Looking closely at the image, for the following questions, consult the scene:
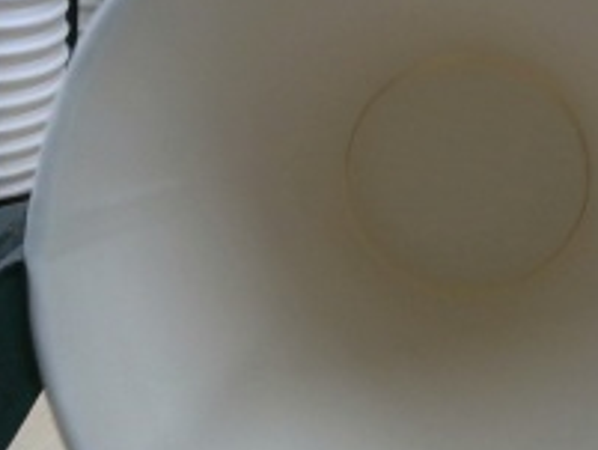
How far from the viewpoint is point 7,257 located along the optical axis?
7.1cm

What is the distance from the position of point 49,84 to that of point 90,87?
0.859 ft

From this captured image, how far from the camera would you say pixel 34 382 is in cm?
7.6

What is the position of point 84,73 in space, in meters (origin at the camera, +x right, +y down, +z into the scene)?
(-0.021, -0.015, 0.061)

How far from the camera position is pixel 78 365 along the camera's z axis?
0.070m

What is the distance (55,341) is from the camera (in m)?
0.069

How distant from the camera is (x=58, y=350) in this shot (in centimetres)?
6.9

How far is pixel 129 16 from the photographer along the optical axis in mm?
60

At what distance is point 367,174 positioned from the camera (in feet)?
0.369

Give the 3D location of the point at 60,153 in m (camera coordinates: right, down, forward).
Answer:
(-0.024, -0.007, 0.064)

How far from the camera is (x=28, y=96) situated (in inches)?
11.40

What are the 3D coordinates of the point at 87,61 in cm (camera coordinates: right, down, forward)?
(-2.0, -1.6, 6.1)

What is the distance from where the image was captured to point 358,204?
0.116 m
